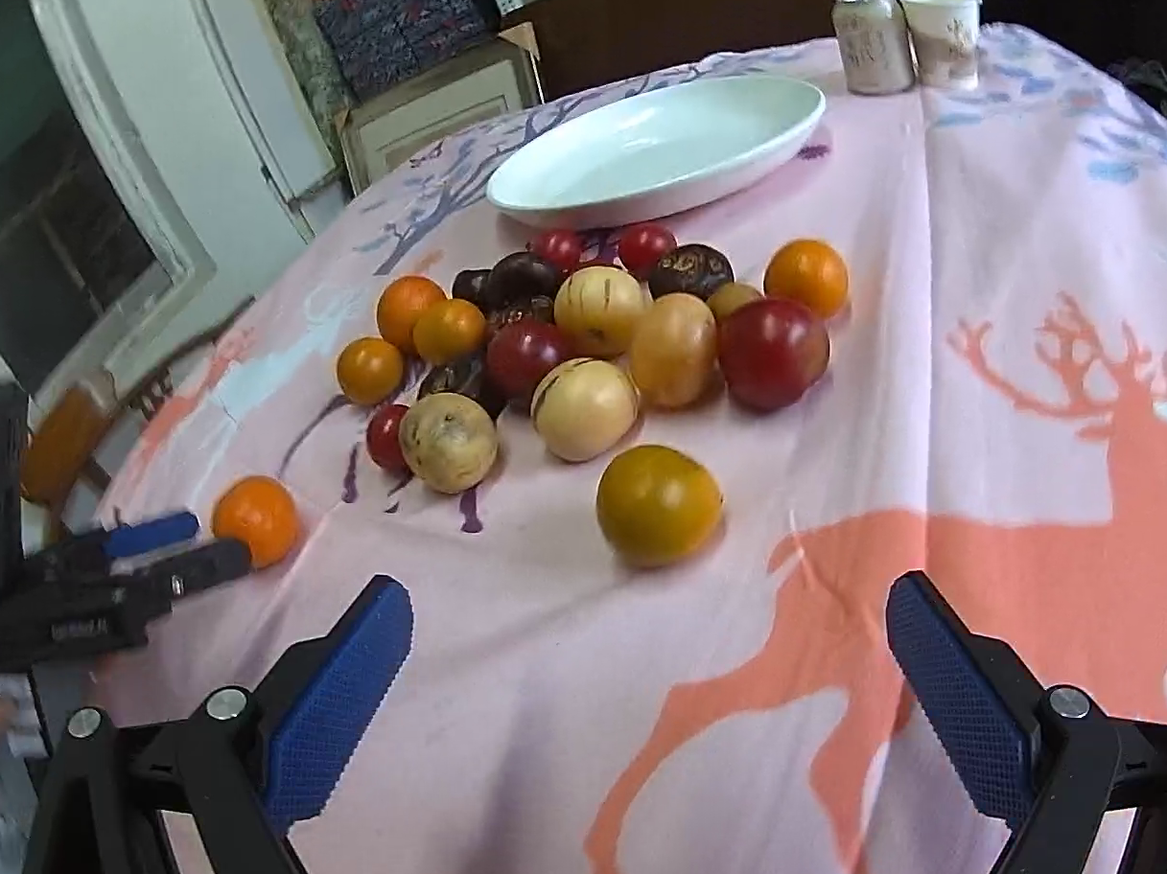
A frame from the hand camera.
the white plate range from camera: 44 cm
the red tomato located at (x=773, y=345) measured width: 4 cm
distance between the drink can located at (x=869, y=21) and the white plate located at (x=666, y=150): 21 cm
